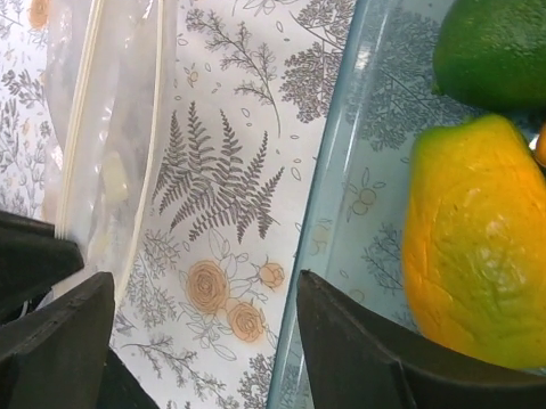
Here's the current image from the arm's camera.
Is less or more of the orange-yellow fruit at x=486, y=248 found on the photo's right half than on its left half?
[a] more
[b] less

[a] more

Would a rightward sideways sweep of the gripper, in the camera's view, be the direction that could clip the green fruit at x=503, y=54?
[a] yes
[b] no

[a] yes

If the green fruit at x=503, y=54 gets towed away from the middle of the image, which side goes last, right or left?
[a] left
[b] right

[a] left

